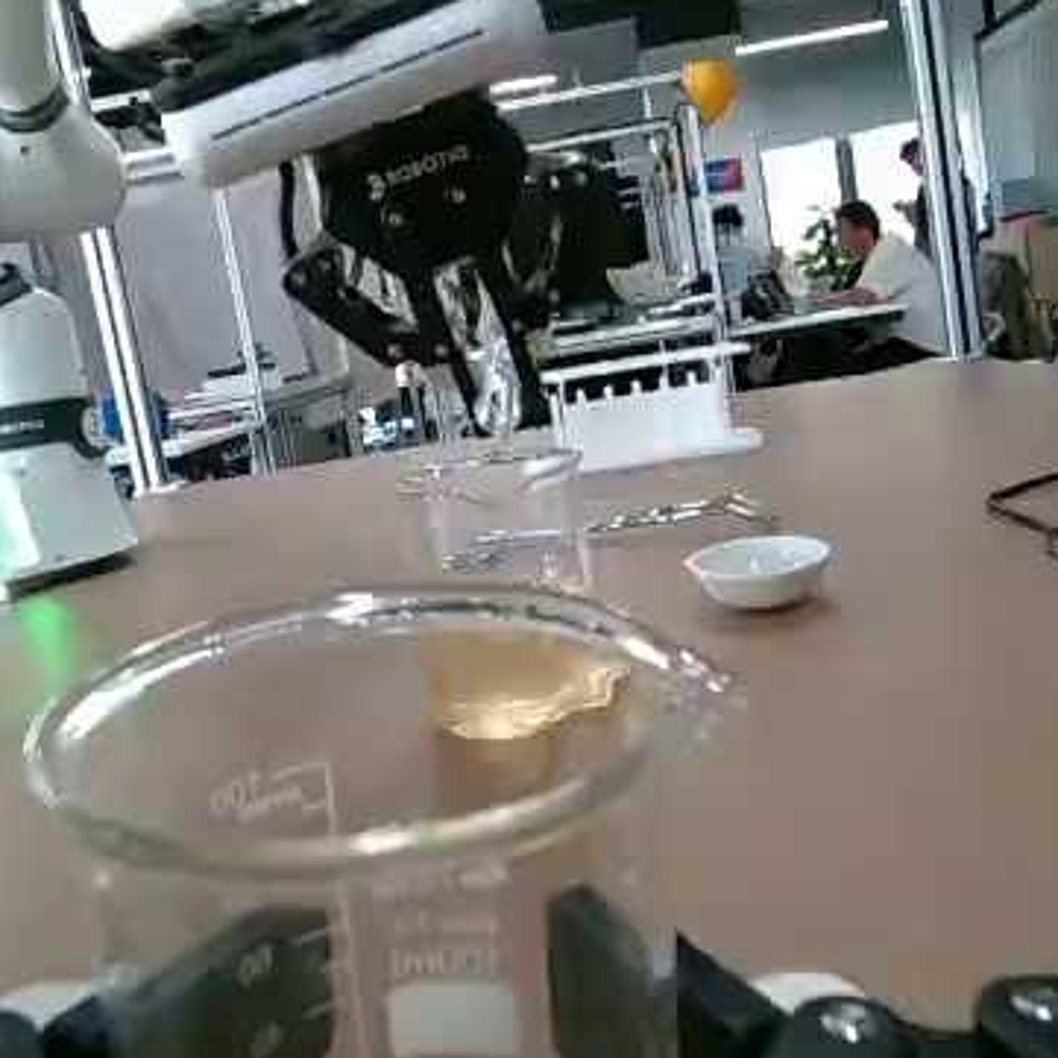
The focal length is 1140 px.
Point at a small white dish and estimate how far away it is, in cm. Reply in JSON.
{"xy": [769, 570], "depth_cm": 54.1}
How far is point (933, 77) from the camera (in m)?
1.47
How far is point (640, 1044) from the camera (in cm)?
10.2
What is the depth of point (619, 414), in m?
1.09
